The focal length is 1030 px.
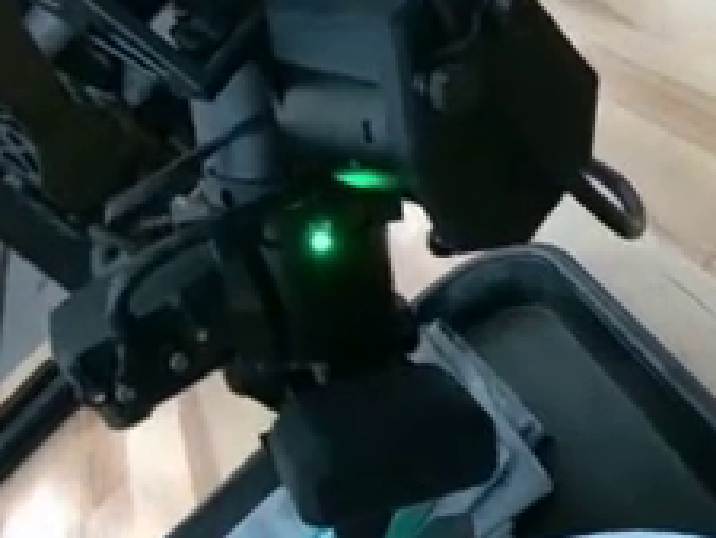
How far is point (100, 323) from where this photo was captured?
1.083 feet

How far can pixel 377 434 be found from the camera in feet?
0.997

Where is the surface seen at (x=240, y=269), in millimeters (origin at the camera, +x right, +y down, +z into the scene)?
(-34, 1, 321)

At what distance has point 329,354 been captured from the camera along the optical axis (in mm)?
322

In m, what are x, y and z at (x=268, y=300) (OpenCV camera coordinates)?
(-0.025, 0.010, 0.322)

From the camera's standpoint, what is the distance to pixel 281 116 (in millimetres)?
298

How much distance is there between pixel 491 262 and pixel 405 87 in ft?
1.001

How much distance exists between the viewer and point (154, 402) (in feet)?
1.097

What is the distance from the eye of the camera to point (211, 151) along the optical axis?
318 millimetres

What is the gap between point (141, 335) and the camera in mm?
325

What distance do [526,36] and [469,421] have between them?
0.379ft

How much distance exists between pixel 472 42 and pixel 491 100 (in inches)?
0.57

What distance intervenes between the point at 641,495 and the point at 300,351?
146mm

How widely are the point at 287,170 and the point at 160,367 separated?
7.4 centimetres

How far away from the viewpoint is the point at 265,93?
30.0 cm

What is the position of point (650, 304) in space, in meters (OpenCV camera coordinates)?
(0.136, 0.016, 0.465)

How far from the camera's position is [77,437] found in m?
0.802
